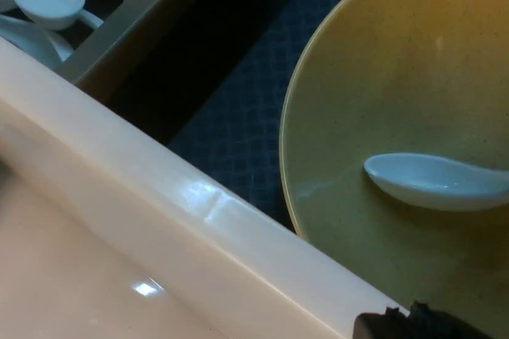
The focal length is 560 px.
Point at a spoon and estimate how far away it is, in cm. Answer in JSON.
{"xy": [433, 182], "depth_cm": 30.2}
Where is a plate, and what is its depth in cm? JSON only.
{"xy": [430, 77], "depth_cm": 30.8}
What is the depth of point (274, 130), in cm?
34.4
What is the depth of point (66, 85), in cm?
20.9
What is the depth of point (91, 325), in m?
0.32
